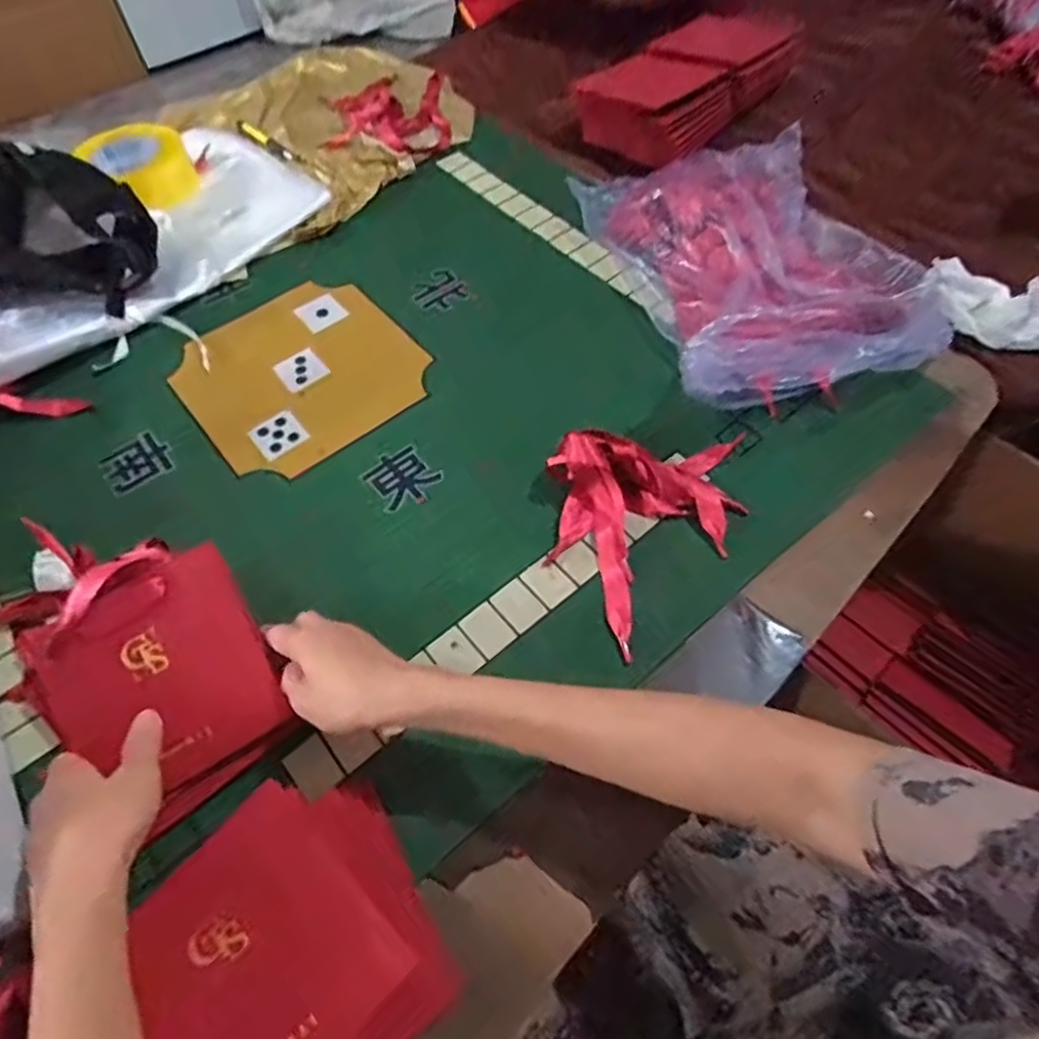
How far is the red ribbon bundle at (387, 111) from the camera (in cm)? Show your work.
Edges: (324, 144), (451, 130)
True size ≈ 17.0 cm
Apparent size = sqrt((451 - 324)^2 + (144 - 130)^2) = 128 px
Focal length ≈ 650 px
Distance = focal length * true size / apparent size = 650 * 17.0 / 128 = 86.3 cm
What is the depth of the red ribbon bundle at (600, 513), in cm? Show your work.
Edges: (626, 437), (626, 663)
True size ≈ 17.9 cm
Apparent size = 663 - 437 = 226 px
Distance = focal length * true size / apparent size = 650 * 17.9 / 226 = 51.5 cm
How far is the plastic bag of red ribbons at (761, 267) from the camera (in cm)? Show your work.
Edges: (570, 180), (952, 337)
True size ≈ 41.0 cm
Apparent size = sqrt((952 - 570)^2 + (337 - 180)^2) = 413 px
Distance = focal length * true size / apparent size = 650 * 41.0 / 413 = 64.5 cm
